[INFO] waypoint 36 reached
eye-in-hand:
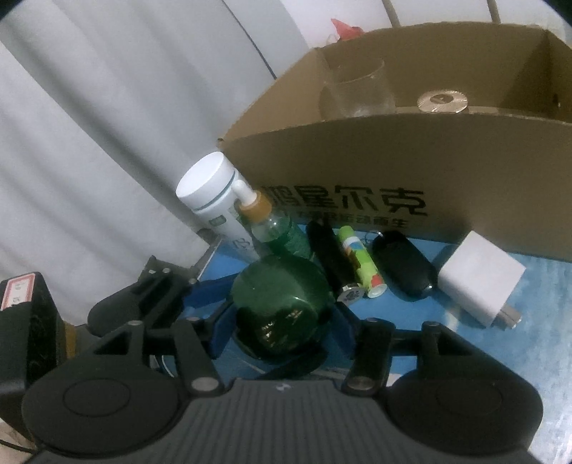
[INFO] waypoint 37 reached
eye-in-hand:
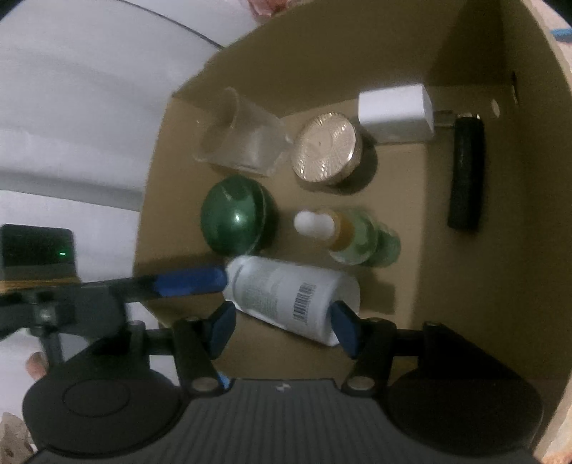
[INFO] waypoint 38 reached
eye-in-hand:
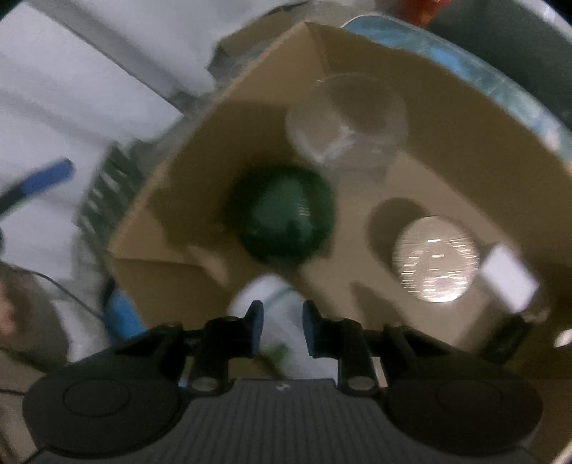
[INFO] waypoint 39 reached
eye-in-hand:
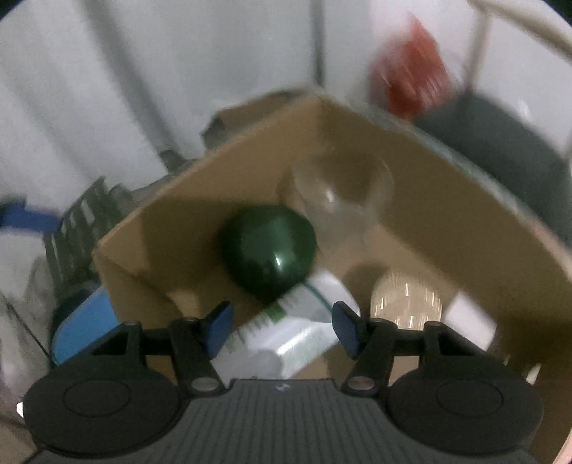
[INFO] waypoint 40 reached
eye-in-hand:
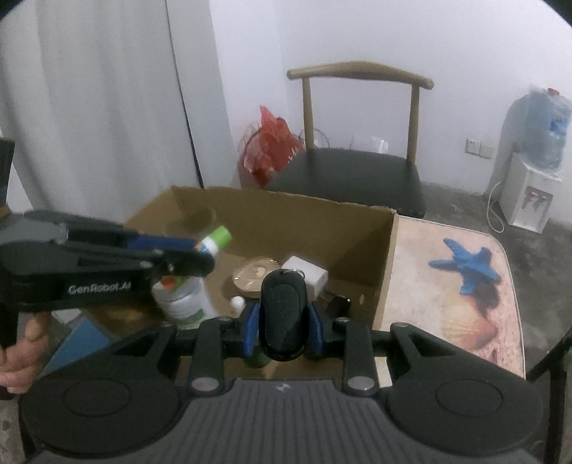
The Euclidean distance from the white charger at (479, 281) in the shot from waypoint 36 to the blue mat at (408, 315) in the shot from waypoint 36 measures 5.2 centimetres.
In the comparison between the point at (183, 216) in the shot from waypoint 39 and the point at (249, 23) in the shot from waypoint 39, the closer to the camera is the point at (183, 216) in the shot from waypoint 39.
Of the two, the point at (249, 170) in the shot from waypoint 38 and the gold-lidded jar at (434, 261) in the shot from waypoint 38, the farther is the point at (249, 170) in the shot from waypoint 38.
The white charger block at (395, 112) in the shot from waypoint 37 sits 13.8 centimetres from the camera.
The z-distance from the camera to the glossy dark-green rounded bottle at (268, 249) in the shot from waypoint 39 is 20.4 centimetres.
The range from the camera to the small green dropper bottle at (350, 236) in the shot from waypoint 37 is 12.4 centimetres.
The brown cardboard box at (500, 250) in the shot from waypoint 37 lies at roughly 12.1 centimetres from the camera.
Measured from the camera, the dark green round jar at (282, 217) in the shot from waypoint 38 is 18.6 centimetres away.
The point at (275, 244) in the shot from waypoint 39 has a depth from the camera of 20.5 centimetres.
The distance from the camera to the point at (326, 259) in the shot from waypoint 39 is 24.8 centimetres.
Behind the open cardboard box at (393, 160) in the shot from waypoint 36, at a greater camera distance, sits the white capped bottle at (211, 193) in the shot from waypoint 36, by 4.9 centimetres.
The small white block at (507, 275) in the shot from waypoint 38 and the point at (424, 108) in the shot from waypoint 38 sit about 13.3 centimetres from each other.
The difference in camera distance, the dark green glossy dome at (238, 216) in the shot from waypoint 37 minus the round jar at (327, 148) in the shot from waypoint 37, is 4.4 centimetres.
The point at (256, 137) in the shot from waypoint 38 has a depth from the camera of 19.0 centimetres.
